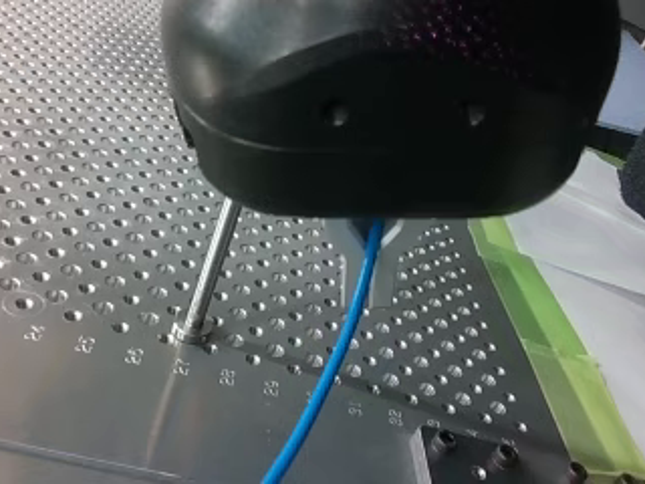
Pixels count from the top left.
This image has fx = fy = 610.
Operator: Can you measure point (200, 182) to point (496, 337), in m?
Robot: 0.210
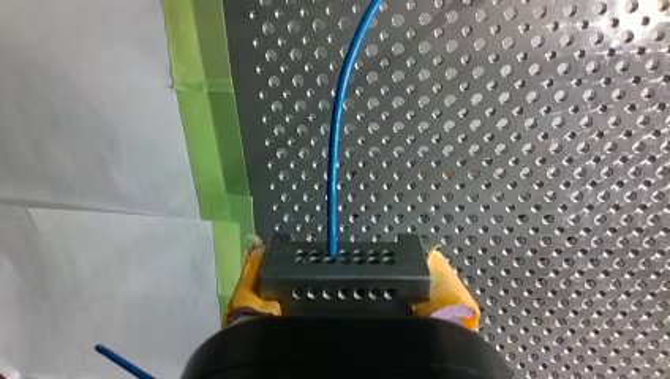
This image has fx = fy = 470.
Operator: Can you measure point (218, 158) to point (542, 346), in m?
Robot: 0.339
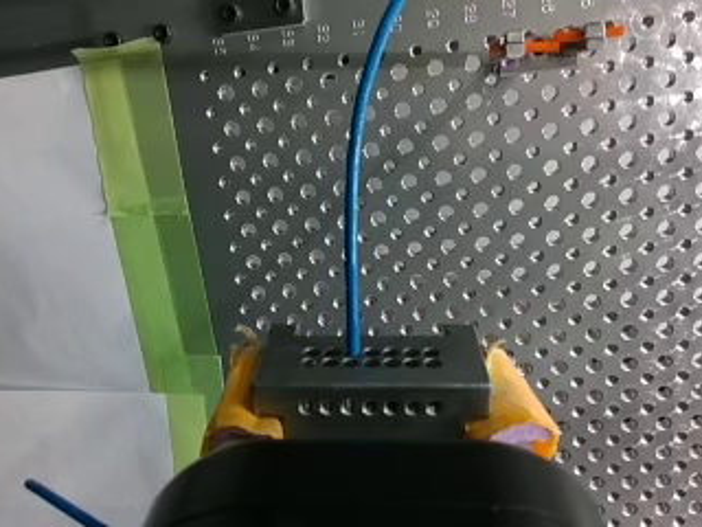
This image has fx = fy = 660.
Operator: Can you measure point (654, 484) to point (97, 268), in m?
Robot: 0.376
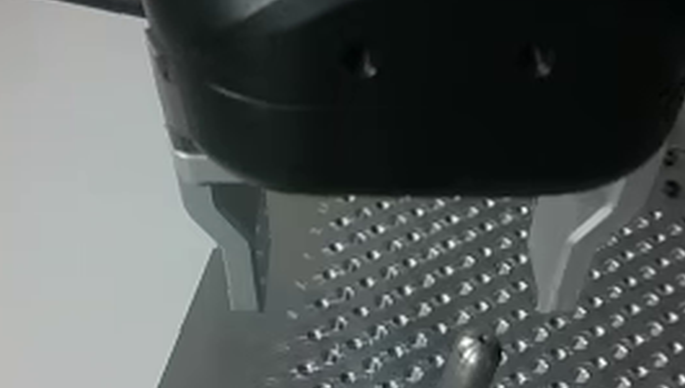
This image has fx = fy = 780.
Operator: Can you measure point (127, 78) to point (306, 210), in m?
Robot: 0.159
